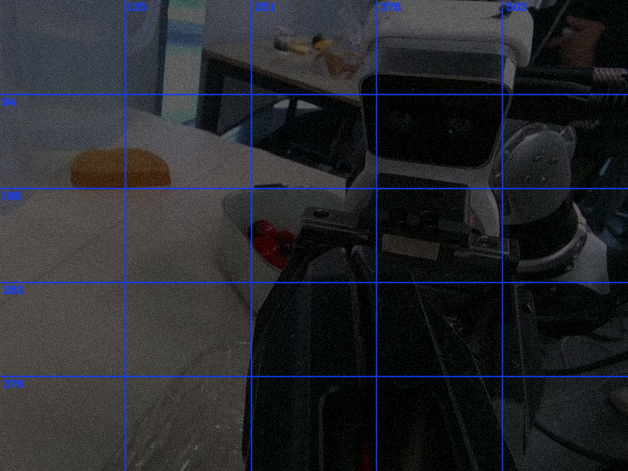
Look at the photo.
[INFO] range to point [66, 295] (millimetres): 357
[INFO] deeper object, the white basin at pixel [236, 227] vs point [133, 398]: white basin at pixel [236, 227]
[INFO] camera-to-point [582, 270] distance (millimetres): 277
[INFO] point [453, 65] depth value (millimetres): 106
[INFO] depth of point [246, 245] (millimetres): 361
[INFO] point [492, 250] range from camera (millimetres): 124
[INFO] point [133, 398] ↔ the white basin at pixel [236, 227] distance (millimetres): 159
